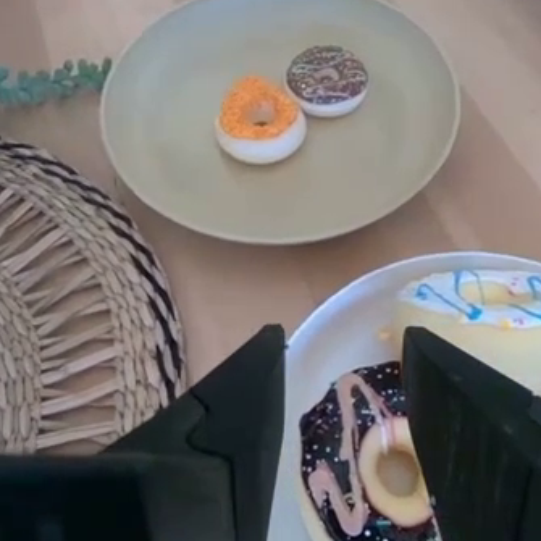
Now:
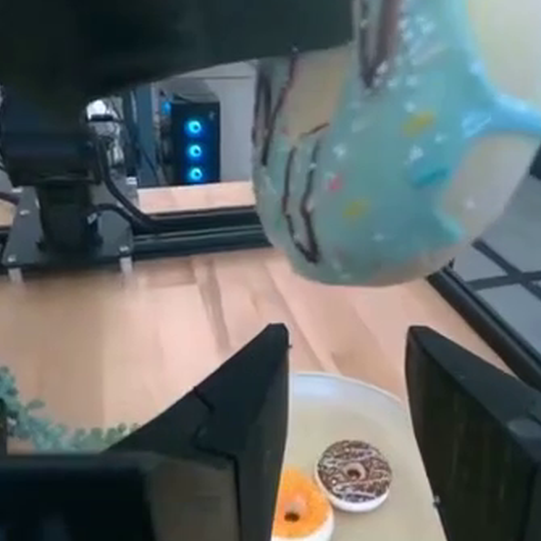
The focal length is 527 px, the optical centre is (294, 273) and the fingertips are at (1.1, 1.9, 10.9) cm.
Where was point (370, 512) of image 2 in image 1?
[344, 117]
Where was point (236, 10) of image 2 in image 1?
out of view
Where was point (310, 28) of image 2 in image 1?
out of view
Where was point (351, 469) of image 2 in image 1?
[323, 75]
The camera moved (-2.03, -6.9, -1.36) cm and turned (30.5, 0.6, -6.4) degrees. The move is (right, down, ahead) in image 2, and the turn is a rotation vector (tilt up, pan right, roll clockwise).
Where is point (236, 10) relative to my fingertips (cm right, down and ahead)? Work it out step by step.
In image 1: out of view, so can't triangulate
Depth: about 10.5 cm
Right of the camera = (x - centre x) * depth / focal length = (236 - 294) * 10.5 / 527 = -1.2 cm
Down from the camera = (y - centre y) * depth / focal length = (10 - 273) * 10.5 / 527 = -5.2 cm
Offset = (right, down, depth) - fingertips = (-1.2, -5.2, 10.5) - (1.1, 1.9, 10.9) = (-2.3, -7.1, -0.4) cm
If I closed now, would that point be between the fingertips? no
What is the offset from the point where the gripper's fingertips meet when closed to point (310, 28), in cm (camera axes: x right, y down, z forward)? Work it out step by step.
In image 1: out of view, so can't triangulate
Depth: about 10.6 cm
Right of the camera = (x - centre x) * depth / focal length = (310 - 294) * 10.6 / 527 = 0.3 cm
Down from the camera = (y - centre y) * depth / focal length = (28 - 273) * 10.6 / 527 = -4.9 cm
Offset = (right, down, depth) - fingertips = (0.3, -4.9, 10.6) - (1.1, 1.9, 10.9) = (-0.8, -6.8, -0.3) cm
If I closed now, would that point be between the fingertips? no
